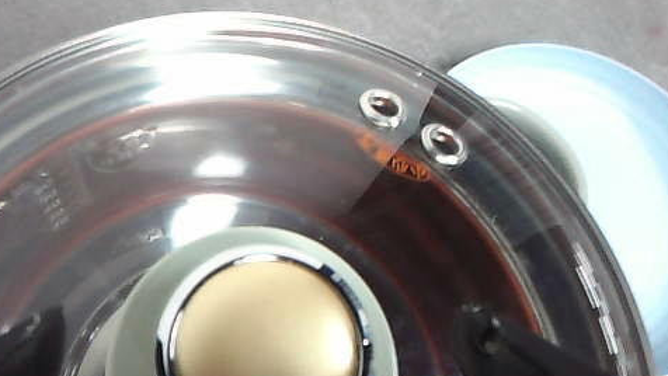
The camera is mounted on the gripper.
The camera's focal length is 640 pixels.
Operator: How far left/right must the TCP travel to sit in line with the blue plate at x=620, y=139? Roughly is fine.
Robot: 9 inches to the right
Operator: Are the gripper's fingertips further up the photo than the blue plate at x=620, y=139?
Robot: no
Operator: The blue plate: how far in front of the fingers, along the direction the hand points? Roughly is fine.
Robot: approximately 10 inches
